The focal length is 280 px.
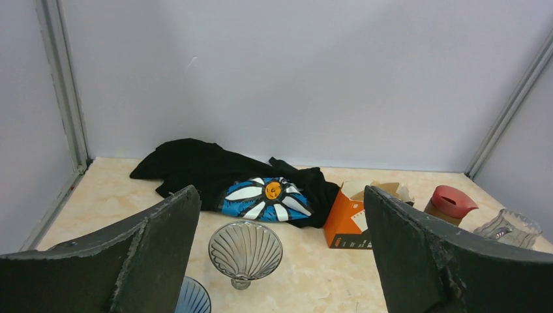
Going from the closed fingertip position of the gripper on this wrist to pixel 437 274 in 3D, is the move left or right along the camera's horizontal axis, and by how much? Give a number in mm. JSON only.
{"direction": "right", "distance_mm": 44}

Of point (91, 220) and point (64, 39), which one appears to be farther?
point (64, 39)

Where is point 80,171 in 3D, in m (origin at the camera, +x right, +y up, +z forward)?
(-0.483, -0.035, 0.672)

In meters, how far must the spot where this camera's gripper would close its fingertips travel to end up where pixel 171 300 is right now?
0.07

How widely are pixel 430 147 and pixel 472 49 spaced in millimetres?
300

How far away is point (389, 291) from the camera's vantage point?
0.11 metres

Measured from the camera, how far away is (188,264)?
1.545 ft

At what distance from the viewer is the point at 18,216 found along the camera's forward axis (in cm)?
47.9

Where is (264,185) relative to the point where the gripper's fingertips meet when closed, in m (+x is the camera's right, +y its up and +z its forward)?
(-0.036, -0.044, 0.469)

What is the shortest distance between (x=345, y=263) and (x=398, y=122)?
1.577 feet

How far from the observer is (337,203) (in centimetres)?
53.2

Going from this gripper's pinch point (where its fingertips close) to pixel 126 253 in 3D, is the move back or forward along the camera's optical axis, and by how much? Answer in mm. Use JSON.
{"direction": "back", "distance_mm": 70}

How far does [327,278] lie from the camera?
49.6 centimetres

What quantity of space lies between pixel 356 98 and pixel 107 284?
2.495 feet

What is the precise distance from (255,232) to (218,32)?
0.44m

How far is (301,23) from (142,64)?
368 millimetres

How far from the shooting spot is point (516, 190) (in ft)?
2.82

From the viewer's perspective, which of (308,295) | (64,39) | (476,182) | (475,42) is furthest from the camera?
(476,182)

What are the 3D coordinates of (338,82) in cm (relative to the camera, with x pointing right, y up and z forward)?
(14.9, 19.2, 73.0)

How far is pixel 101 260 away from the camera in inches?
2.70

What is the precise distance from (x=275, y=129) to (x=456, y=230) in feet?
2.27

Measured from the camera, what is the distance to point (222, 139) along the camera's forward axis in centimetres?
76.0

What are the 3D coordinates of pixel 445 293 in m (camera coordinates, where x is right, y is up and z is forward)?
(0.044, -0.036, 0.074)

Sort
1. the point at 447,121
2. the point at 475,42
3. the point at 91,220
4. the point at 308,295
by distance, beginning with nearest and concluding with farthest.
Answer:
the point at 308,295, the point at 91,220, the point at 475,42, the point at 447,121

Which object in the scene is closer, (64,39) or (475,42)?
(64,39)

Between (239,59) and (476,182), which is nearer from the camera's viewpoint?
(239,59)

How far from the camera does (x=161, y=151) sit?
0.68 meters
